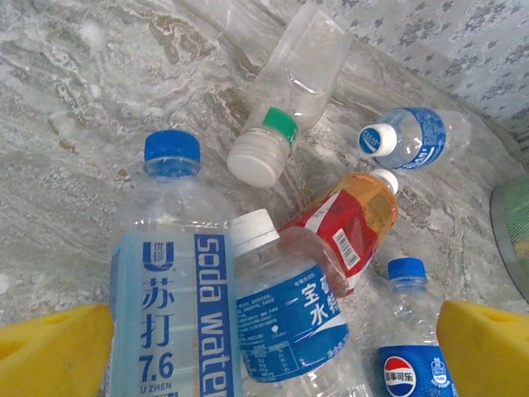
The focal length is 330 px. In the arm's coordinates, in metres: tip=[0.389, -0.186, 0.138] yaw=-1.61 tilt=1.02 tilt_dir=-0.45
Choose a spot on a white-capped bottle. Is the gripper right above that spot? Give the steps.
White-capped bottle: pixel (286, 306)
Spot straight below the gripper: (194, 331)
Error right in the picture: about 0.046 m
Error up in the picture: about 0.014 m
Picture right, in the arm's axes = (cos(yaw), sin(yaw)) = (cos(-1.61), sin(-1.61)) = (-0.039, -0.999)
Picture up, in the arm's axes = (-sin(yaw), cos(yaw)) = (0.999, -0.039)
Move = error right * picture right + error up * picture up = 0.046 * (-0.039, -0.999) + 0.014 * (0.999, -0.039) = (0.012, -0.046) m
New position = tip + move = (0.389, -0.186) + (0.012, -0.046) = (0.401, -0.232) m
Distance to move = sqrt(0.012^2 + (-0.046)^2) = 0.048 m
Lined up (within 0.02 m)? 0.048 >= 0.02, so no
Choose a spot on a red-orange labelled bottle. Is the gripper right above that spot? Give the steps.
Red-orange labelled bottle: pixel (351, 219)
Spot straight below the gripper: (194, 331)
Error right in the picture: about 0.099 m
Error up in the picture: about 0.073 m
Picture right, in the arm's axes = (cos(yaw), sin(yaw)) = (cos(-1.61), sin(-1.61)) = (-0.039, -0.999)
Picture up, in the arm's axes = (-sin(yaw), cos(yaw)) = (0.999, -0.039)
Move = error right * picture right + error up * picture up = 0.099 * (-0.039, -0.999) + 0.073 * (0.999, -0.039) = (0.069, -0.102) m
New position = tip + move = (0.389, -0.186) + (0.069, -0.102) = (0.458, -0.288) m
Distance to move = sqrt(0.069^2 + (-0.102)^2) = 0.123 m
Lined up (within 0.02 m)? 0.123 >= 0.02, so no
